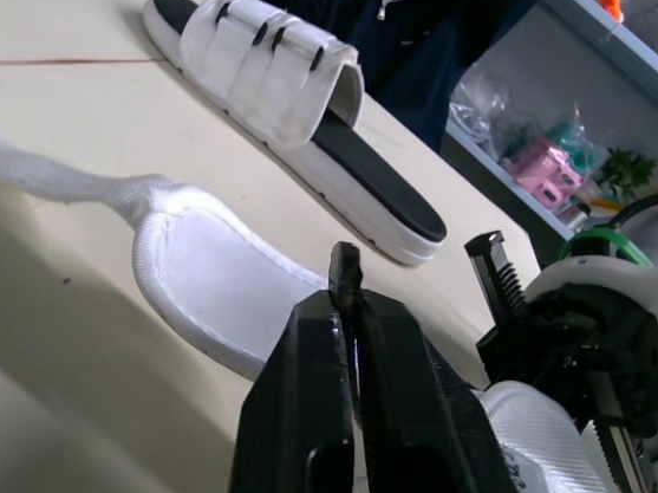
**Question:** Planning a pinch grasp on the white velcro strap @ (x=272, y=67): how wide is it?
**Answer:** 0.072 metres.

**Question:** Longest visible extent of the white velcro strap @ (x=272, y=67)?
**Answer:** 0.135 metres.

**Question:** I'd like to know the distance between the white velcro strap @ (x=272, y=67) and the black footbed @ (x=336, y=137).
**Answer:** 0.063 metres.

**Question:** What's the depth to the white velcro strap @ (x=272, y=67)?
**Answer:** 0.284 metres.

